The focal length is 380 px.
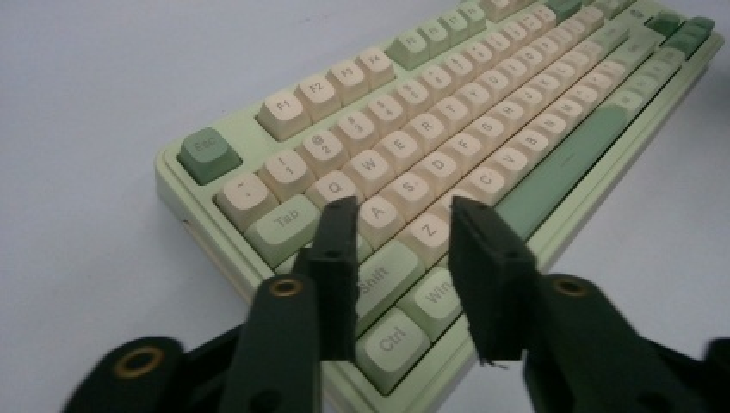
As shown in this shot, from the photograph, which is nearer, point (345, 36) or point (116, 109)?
point (116, 109)

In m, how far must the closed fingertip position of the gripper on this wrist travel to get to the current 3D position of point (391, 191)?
0.038

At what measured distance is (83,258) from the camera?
15.3 cm

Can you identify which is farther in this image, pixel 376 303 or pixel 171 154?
pixel 171 154

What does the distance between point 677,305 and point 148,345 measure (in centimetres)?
20.3

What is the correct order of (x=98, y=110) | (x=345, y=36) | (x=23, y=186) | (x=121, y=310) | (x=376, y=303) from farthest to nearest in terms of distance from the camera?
(x=345, y=36)
(x=98, y=110)
(x=23, y=186)
(x=121, y=310)
(x=376, y=303)

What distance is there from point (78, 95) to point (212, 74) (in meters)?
0.073

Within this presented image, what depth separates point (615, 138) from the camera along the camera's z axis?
0.193m

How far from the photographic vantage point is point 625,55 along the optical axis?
229mm

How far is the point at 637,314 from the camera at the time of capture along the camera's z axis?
0.523 ft

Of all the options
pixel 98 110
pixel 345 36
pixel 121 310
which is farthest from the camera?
pixel 345 36

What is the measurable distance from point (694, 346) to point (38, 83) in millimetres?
353

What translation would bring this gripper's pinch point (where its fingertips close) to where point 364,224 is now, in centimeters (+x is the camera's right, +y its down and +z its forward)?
(-1.0, -0.1, 2.5)

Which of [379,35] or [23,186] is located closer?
[23,186]

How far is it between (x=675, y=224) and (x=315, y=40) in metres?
0.241

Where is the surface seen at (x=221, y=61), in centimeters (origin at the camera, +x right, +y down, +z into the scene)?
(-9.2, -9.4, 23.8)

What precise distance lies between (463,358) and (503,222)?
0.192ft

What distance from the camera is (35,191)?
170 mm

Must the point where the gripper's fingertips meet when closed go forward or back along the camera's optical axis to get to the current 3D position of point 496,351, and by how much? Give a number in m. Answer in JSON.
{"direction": "back", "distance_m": 0.039}

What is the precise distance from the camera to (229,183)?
5.43 inches

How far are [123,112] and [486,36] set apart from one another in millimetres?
209

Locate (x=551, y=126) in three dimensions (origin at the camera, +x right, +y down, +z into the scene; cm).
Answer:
(9.1, -4.0, 18.2)

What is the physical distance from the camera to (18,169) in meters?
0.177

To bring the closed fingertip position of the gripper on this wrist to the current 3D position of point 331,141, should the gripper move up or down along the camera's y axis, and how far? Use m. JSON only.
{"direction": "up", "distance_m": 0.035}

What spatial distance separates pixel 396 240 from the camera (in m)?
0.138

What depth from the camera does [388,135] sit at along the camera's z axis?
16.6 centimetres

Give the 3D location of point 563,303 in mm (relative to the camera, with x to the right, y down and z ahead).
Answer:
(34, 17, 64)
